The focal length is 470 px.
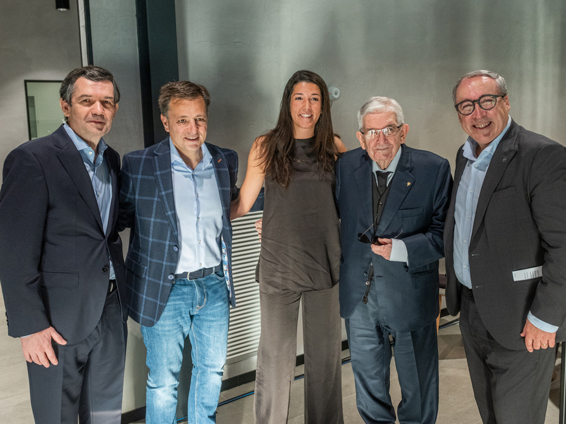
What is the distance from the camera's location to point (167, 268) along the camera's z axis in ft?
7.37

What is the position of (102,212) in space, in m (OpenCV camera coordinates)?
(-0.78, 0.00, 2.07)

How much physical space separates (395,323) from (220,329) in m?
0.89

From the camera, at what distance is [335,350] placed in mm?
2600

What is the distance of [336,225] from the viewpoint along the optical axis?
2518 mm

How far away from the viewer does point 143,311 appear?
2.27 m

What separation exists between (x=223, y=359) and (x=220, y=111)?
1568mm

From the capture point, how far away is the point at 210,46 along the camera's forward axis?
3.01 metres

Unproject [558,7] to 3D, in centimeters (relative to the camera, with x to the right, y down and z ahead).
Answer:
(290, -215, 491)

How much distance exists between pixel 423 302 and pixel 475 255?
1.44 feet

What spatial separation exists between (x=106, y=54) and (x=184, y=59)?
0.46m

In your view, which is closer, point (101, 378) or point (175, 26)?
point (101, 378)

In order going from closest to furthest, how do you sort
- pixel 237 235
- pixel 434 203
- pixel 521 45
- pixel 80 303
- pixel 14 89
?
pixel 80 303 < pixel 434 203 < pixel 237 235 < pixel 521 45 < pixel 14 89

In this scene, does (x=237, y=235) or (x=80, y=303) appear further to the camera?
(x=237, y=235)

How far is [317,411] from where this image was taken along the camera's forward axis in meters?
2.64

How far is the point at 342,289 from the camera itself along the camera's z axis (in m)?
2.44

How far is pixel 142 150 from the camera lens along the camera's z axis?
239 centimetres

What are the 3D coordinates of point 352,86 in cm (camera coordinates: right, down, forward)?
(55, -99, 371)

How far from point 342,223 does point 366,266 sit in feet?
0.88

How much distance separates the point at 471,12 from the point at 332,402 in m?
3.72

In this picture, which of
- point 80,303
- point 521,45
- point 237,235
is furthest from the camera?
point 521,45

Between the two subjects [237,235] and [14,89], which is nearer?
[237,235]

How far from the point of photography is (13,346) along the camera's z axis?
168 inches
